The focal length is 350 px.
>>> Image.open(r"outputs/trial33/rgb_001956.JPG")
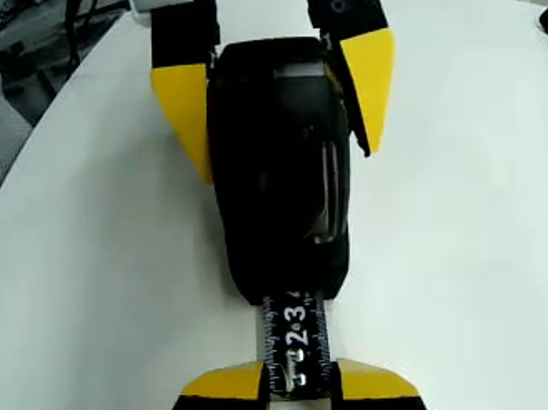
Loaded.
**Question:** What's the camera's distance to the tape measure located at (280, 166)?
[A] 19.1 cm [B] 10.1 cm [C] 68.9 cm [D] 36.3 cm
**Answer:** [B]

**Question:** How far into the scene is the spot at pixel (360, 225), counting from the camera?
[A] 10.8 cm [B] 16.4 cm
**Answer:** [B]

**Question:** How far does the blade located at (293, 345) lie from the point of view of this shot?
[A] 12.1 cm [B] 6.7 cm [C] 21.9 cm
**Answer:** [A]

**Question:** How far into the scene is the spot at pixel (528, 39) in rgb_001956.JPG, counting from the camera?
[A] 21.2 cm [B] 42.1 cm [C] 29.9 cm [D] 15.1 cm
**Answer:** [C]

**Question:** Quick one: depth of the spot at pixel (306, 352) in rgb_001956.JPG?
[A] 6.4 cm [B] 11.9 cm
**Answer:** [B]

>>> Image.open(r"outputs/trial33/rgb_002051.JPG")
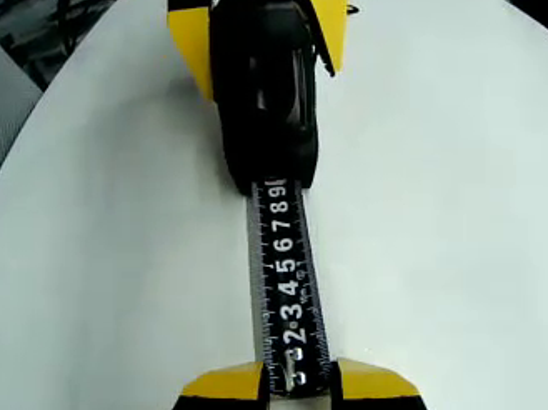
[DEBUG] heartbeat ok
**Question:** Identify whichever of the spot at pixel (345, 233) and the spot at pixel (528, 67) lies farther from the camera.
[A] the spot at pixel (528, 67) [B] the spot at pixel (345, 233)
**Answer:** [A]

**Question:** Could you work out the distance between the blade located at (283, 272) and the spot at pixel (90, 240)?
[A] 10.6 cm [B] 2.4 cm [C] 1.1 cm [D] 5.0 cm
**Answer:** [A]

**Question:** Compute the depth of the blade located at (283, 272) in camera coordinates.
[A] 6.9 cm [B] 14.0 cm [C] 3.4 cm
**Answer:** [B]

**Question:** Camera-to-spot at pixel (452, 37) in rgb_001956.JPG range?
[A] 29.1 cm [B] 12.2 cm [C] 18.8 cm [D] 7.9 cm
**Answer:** [A]

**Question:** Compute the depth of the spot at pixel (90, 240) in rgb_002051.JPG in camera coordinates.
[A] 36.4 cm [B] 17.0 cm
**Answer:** [B]

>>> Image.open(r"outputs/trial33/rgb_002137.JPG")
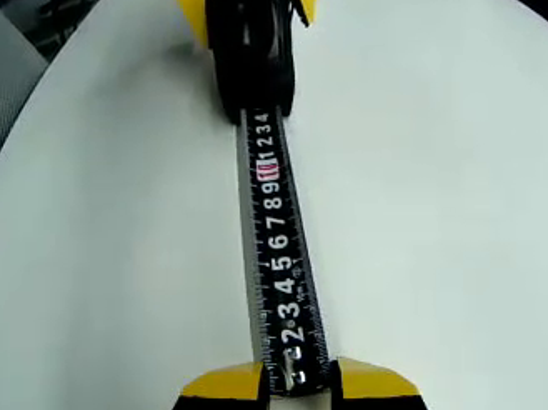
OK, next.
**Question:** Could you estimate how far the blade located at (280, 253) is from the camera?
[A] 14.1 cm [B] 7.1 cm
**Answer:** [A]

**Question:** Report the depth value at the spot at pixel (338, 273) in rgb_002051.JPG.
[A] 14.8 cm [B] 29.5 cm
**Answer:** [A]

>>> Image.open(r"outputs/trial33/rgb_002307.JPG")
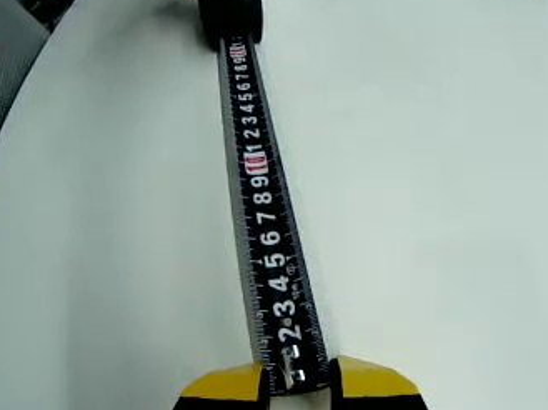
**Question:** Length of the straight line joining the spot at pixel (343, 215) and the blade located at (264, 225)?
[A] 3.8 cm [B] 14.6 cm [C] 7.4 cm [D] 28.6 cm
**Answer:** [A]

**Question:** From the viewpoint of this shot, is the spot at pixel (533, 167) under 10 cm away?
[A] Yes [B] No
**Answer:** [B]

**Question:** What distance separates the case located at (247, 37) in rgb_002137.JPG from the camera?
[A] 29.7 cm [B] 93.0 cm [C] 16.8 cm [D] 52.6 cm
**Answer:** [C]

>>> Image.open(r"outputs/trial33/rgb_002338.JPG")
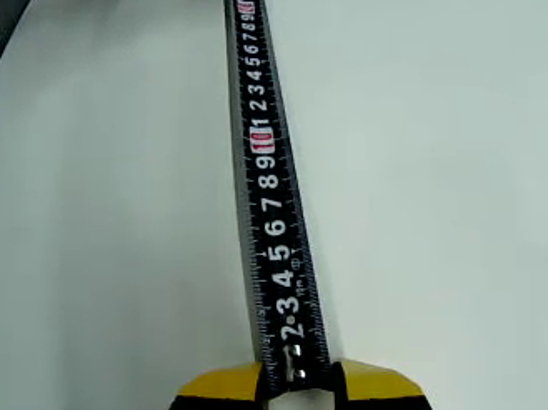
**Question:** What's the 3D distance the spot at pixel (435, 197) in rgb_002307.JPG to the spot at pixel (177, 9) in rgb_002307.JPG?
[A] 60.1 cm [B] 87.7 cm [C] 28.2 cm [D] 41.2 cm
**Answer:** [C]

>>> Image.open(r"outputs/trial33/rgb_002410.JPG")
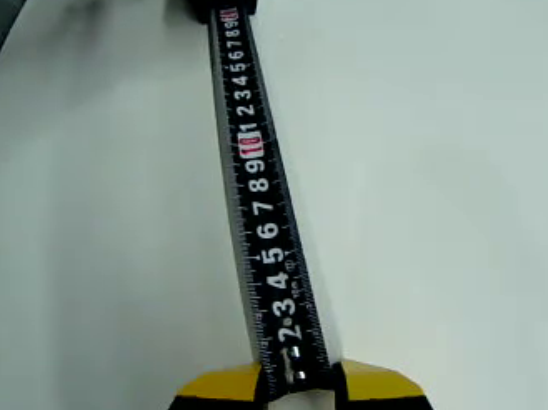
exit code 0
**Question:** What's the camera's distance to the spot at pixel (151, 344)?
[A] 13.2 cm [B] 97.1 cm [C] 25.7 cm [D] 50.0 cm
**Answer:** [A]

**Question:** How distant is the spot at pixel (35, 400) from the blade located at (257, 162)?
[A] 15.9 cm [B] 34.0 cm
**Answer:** [A]

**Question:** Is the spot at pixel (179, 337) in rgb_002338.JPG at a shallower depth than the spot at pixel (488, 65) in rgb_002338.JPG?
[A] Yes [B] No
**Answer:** [A]

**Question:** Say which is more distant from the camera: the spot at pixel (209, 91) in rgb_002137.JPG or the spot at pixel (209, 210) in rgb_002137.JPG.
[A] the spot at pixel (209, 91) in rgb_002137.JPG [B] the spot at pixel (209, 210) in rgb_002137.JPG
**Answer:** [A]

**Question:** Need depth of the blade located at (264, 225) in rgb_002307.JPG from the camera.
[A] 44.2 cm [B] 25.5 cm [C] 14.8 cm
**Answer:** [C]

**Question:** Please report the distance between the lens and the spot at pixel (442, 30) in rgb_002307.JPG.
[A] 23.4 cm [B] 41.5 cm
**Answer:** [A]

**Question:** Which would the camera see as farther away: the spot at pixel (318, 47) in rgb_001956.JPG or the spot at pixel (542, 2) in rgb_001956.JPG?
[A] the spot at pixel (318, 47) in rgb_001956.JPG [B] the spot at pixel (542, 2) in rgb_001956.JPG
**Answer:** [B]

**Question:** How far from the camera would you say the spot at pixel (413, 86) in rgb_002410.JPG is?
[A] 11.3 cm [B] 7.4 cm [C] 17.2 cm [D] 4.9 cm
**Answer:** [C]

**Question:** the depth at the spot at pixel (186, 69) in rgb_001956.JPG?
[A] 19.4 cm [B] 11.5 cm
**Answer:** [B]

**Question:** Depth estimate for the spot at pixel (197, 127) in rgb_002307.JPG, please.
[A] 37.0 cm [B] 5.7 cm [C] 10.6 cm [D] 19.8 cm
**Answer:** [D]

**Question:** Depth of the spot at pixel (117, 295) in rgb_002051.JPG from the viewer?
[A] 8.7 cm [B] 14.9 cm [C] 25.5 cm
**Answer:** [B]

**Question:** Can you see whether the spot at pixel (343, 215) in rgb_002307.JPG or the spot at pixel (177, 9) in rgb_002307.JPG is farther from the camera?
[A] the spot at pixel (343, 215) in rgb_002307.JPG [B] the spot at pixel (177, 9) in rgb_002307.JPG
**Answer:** [B]

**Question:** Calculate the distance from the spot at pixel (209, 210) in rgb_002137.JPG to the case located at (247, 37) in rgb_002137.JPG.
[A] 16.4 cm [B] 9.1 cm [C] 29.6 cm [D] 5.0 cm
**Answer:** [B]

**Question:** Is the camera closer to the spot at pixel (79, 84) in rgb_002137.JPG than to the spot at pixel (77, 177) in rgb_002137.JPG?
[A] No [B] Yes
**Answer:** [A]

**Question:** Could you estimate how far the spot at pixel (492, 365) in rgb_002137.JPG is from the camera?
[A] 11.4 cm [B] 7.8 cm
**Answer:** [A]

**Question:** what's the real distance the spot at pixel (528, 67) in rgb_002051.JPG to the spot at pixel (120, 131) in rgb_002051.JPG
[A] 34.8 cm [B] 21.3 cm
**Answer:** [A]

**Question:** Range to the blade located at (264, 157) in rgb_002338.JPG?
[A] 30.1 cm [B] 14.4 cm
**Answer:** [B]

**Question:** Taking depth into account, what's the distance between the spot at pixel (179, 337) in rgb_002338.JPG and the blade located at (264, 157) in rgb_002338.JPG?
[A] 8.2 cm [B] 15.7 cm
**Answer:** [A]

